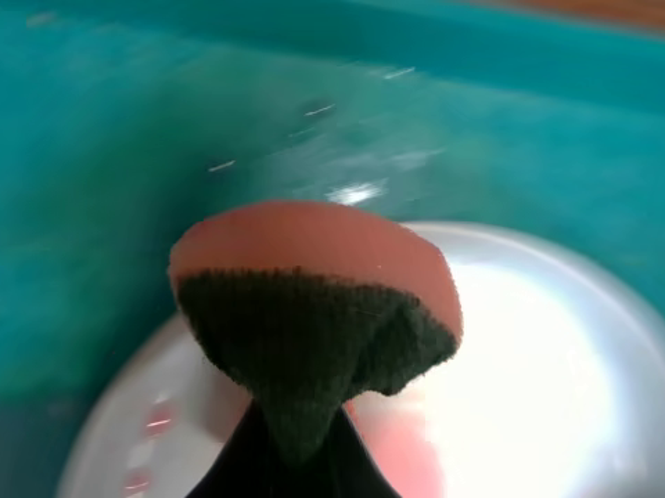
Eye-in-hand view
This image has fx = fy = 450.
Comparing the spot at pixel (71, 109) and the spot at pixel (329, 446), the smaller distance from the camera belongs to the spot at pixel (329, 446).
The spot at pixel (353, 28) lies at roughly 0.127 m from the camera.
In this image, the depth of the spot at pixel (581, 428) is roughly 0.153 m.
Relative to the camera, the spot at pixel (632, 468) is deeper than the spot at pixel (68, 321) by 0.035 m.
From the lens, the spot at pixel (123, 51) is about 0.120 m away.
